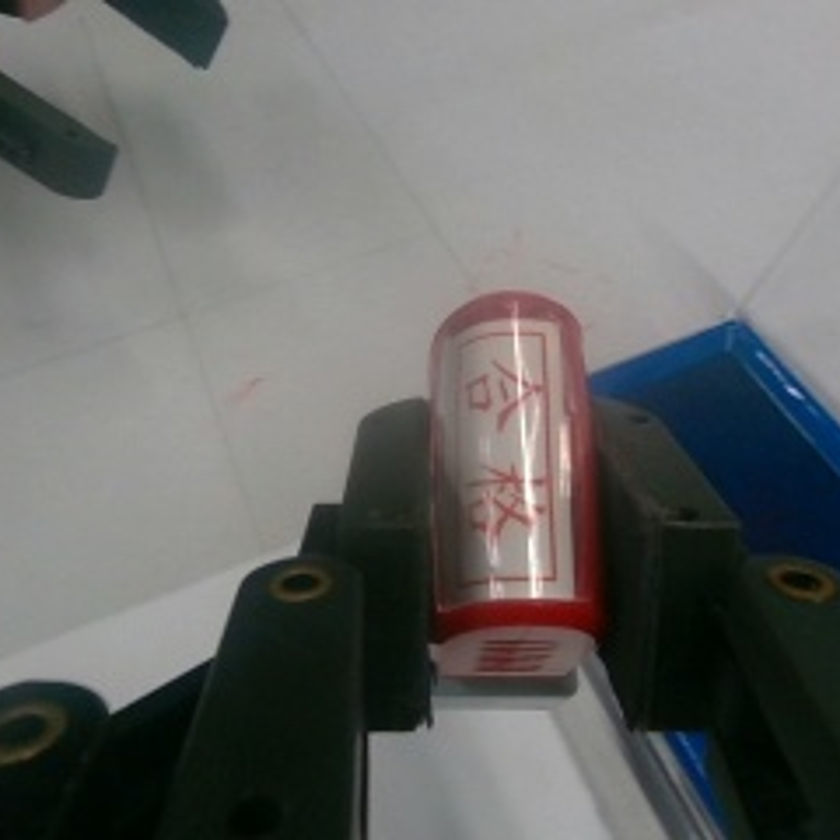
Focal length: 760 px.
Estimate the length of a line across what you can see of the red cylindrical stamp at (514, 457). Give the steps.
Real span ≈ 4.7 cm
Endpoints: (511, 292), (519, 673)
Apparent span = √((519 − 511)² + (673 − 292)²) = 381 px
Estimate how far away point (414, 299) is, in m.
0.251
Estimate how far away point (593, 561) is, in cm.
8.5
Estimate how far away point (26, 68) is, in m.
0.343
